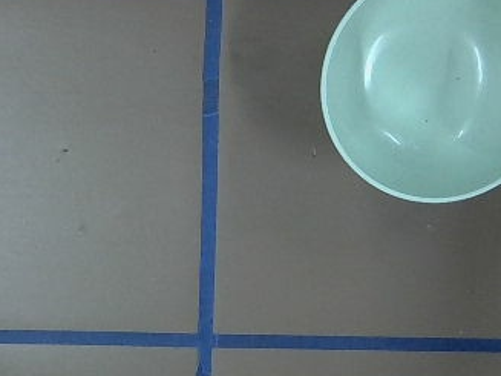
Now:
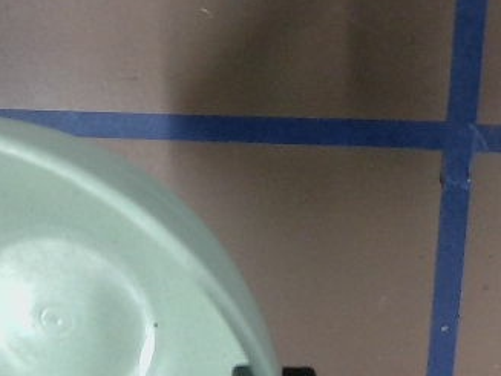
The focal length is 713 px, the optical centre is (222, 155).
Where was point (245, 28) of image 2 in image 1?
out of view
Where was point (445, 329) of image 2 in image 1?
out of view
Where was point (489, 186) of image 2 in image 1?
out of view
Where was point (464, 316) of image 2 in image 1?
out of view
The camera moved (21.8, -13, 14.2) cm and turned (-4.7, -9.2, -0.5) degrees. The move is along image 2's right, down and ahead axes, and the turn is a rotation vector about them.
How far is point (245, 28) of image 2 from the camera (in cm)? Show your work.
In image 1: out of view, so can't triangulate
Depth ≈ 24.9 cm
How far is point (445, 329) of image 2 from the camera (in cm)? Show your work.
In image 1: out of view, so can't triangulate
Depth ≈ 26.8 cm
